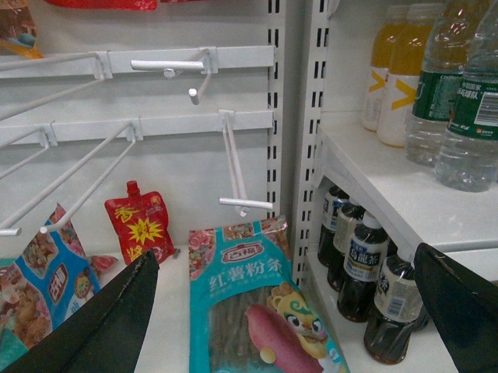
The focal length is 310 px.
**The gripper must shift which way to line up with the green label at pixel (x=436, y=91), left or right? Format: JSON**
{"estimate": "right"}

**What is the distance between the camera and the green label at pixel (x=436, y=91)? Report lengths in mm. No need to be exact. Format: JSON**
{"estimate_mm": 361}

